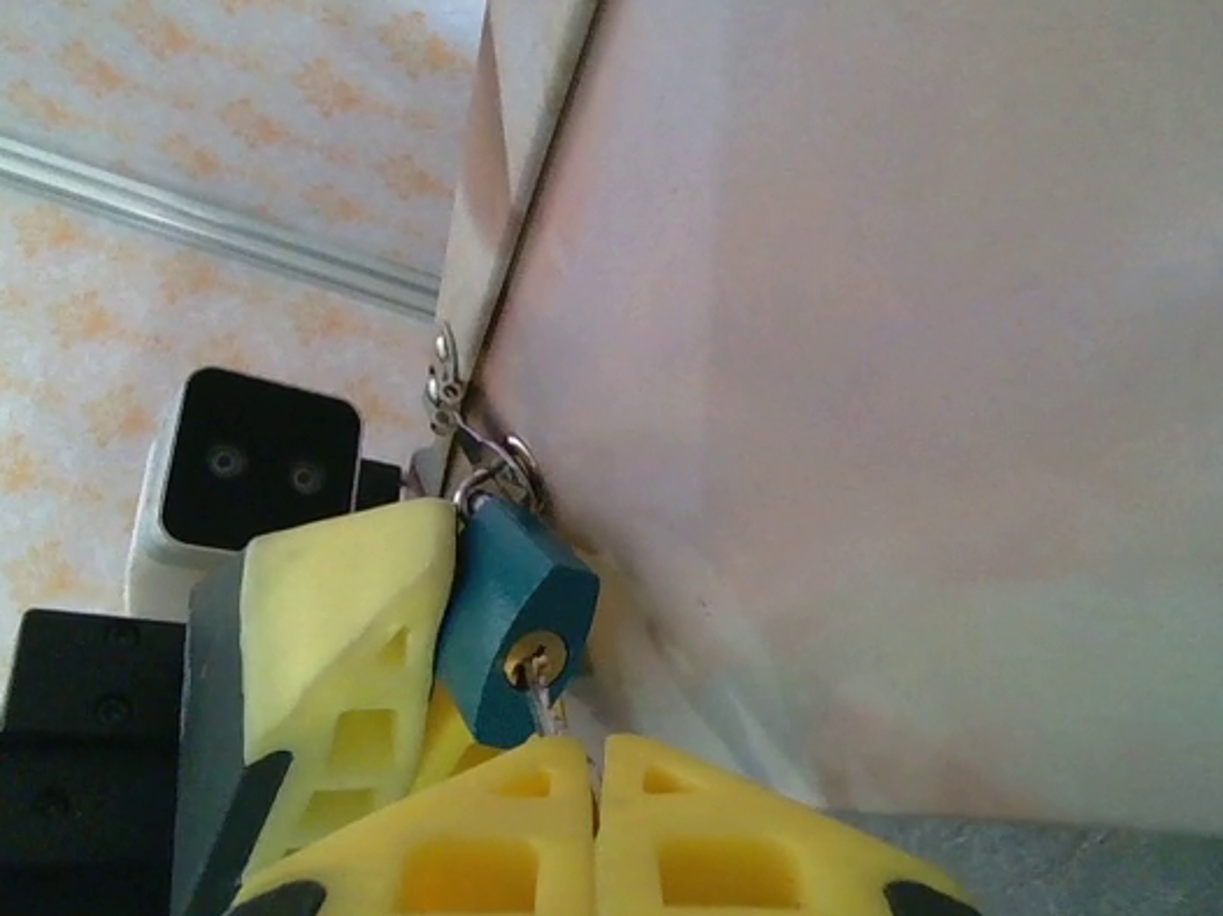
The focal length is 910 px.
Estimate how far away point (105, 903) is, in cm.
14.7
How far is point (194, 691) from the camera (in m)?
0.147
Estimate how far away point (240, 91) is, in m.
0.660
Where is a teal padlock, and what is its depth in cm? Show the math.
Position in the image: (524, 603)
Endpoints: (492, 746), (538, 520)
Size in the image = √((538 − 492)² + (746 − 520)²) = 231 px
Physical size ≈ 2.9 cm
Depth = focal length × physical size / size in the image = 910 × 2.9 / 231 = 11.4 cm
